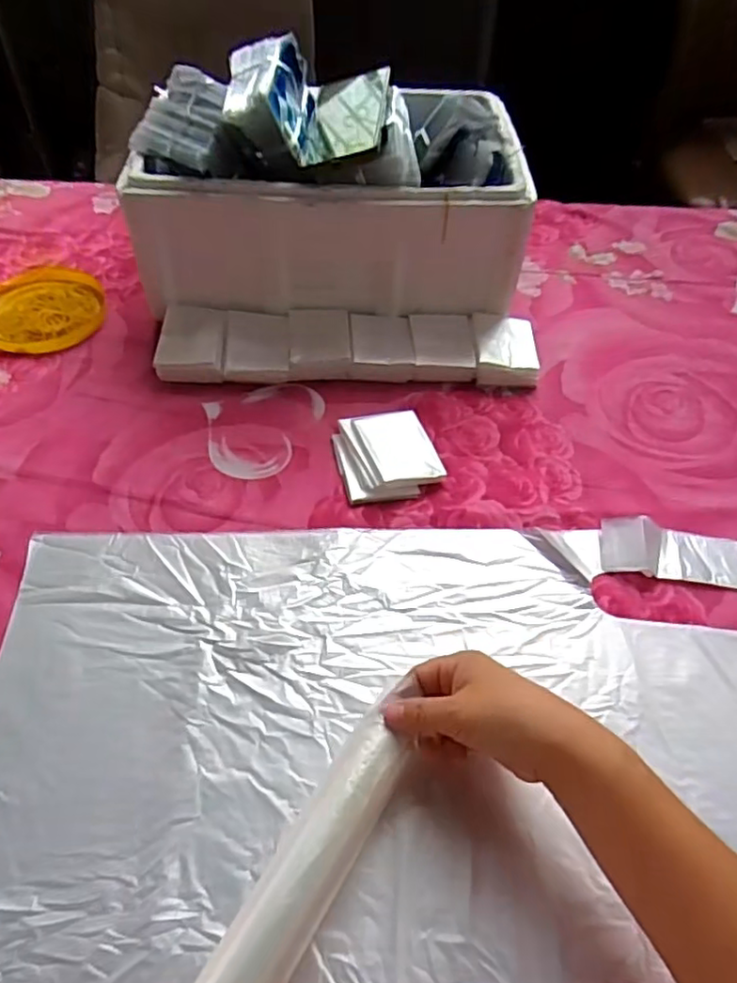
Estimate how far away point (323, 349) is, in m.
0.645
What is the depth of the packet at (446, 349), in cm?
66.1
